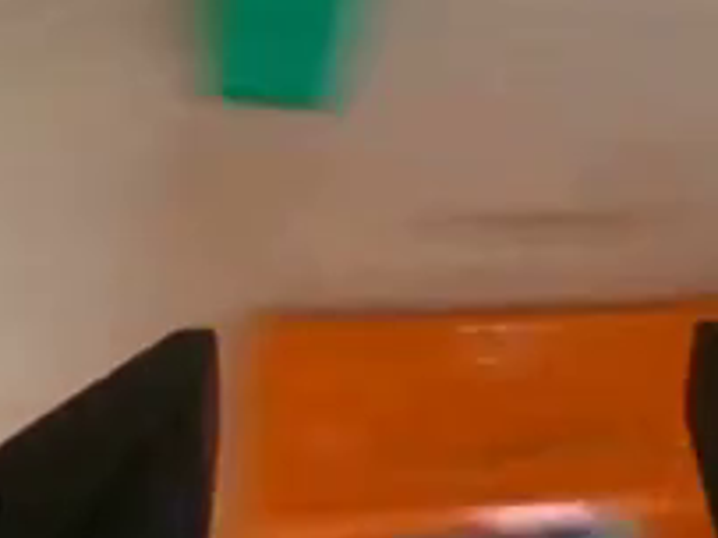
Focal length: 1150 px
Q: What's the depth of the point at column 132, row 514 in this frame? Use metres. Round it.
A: Its depth is about 0.08m.
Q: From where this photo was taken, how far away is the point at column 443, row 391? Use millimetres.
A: Roughly 199mm.
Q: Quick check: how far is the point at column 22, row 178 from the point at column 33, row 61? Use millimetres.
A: Best guess: 21mm.
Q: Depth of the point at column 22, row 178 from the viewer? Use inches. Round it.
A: Roughly 7in.
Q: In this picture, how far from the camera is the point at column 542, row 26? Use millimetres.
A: I'd estimate 183mm.
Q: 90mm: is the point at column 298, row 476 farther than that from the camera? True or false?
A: true
